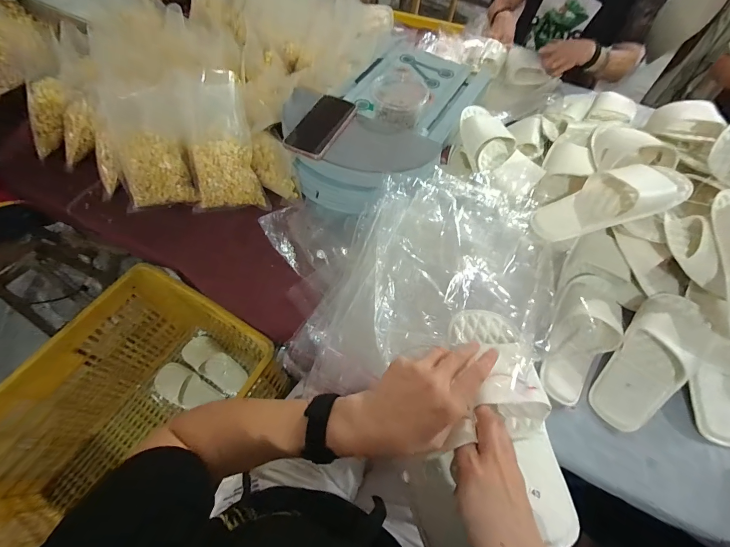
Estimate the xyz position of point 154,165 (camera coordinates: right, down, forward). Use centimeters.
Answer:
(-35.7, -18.3, 56.5)

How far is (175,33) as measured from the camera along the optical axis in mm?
663

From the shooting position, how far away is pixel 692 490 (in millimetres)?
458

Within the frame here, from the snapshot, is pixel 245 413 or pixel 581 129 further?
pixel 581 129

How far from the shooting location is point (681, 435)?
0.501m

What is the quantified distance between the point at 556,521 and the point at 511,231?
39.5 centimetres

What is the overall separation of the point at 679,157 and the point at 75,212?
109.4cm

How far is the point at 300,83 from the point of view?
2.299 ft

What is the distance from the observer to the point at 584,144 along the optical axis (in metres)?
0.638

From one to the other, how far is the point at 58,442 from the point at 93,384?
15.9 centimetres

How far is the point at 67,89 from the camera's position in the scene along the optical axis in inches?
23.55

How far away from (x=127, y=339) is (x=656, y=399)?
1172 mm

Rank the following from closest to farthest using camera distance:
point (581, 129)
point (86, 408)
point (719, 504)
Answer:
1. point (719, 504)
2. point (581, 129)
3. point (86, 408)

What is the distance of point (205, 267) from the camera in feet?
2.855

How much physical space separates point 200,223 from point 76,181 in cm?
24.3

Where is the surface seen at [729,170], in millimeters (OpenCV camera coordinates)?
(565, -160, 518)

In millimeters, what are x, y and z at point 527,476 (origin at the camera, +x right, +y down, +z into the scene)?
(186, 233, 384)

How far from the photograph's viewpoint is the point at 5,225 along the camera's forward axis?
736 millimetres

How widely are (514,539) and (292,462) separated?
366 mm

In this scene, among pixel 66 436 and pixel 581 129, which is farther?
pixel 66 436

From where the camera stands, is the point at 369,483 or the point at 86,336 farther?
the point at 86,336

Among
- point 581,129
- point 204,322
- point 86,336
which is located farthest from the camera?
point 204,322

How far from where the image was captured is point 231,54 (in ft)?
2.118
